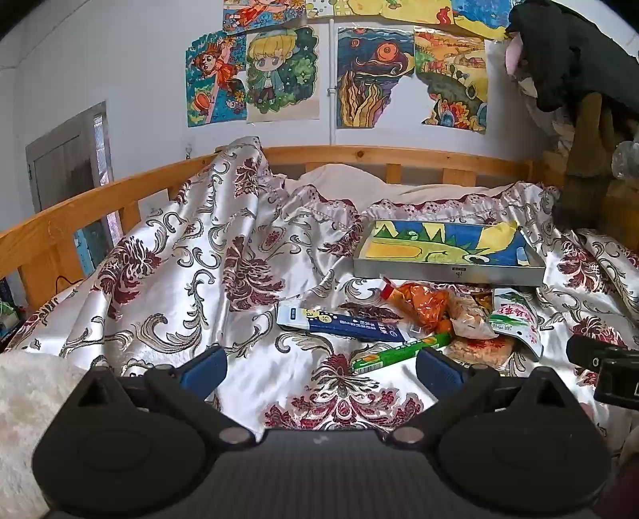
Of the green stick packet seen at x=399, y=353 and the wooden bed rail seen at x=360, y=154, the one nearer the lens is the green stick packet.
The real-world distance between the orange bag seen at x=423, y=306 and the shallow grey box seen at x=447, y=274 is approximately 112 millimetres.
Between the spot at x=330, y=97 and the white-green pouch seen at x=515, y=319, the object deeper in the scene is the spot at x=330, y=97.
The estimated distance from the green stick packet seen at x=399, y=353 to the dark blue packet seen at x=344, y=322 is 84 millimetres.
